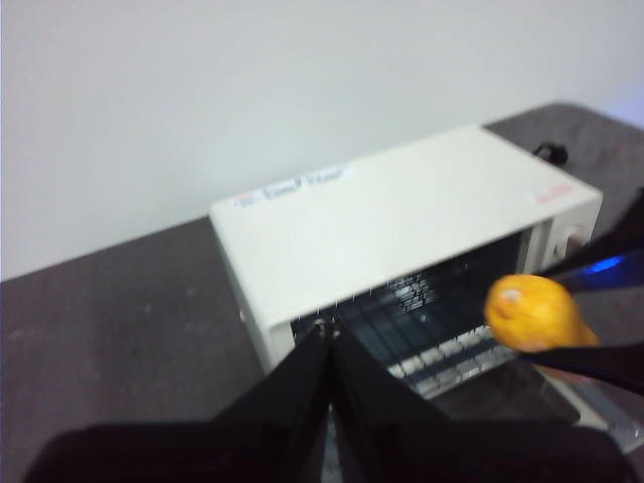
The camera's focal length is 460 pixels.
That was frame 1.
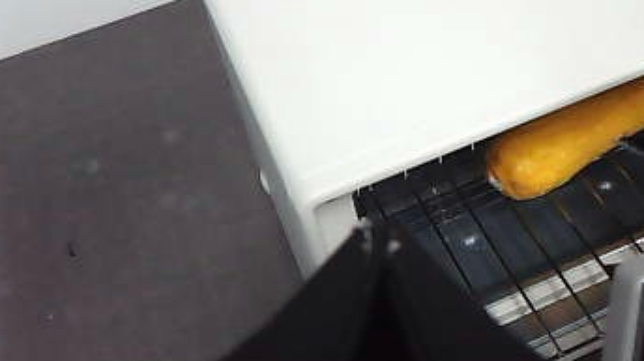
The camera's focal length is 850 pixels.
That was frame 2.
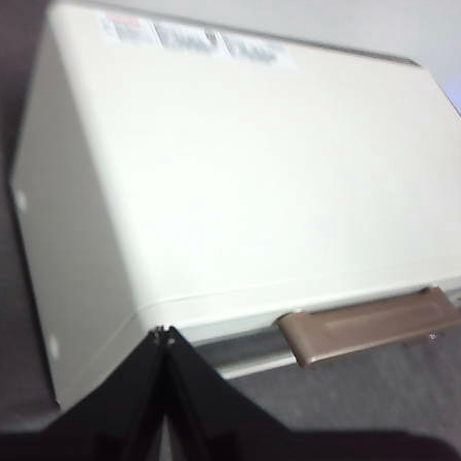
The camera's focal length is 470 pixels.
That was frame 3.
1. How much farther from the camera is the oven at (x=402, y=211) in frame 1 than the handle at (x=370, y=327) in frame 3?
198 mm
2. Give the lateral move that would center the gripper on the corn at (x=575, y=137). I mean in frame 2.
94 mm to the right
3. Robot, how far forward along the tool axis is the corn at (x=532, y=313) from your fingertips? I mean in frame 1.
approximately 104 mm
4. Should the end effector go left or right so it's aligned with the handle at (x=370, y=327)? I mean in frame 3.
right
